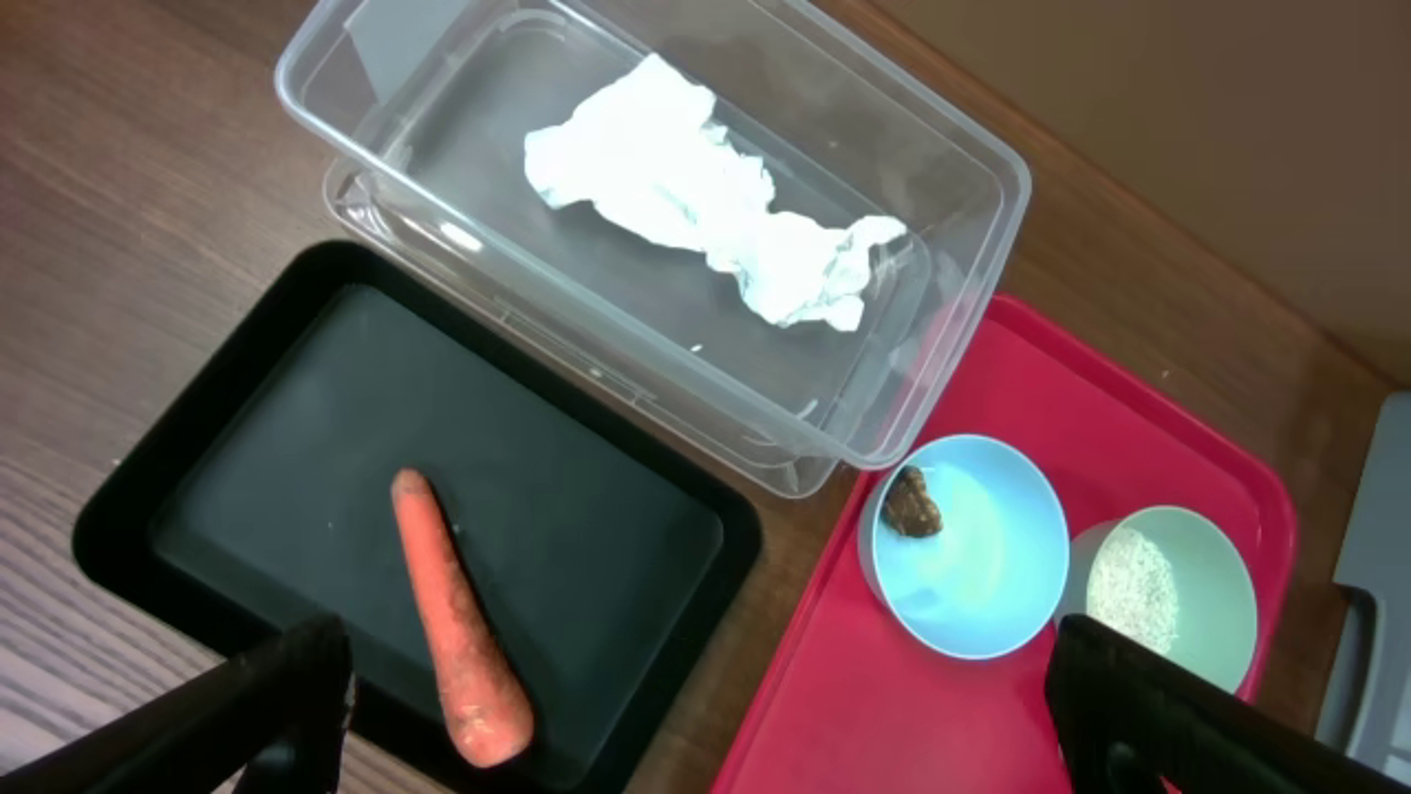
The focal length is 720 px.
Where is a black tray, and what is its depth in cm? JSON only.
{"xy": [221, 477], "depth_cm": 35.2}
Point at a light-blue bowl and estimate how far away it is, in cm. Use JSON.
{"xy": [984, 585], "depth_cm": 42.8}
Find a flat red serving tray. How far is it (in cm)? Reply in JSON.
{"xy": [838, 684], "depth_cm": 40.6}
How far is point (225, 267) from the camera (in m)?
0.37
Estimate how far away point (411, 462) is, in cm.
37.2
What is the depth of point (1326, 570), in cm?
50.2
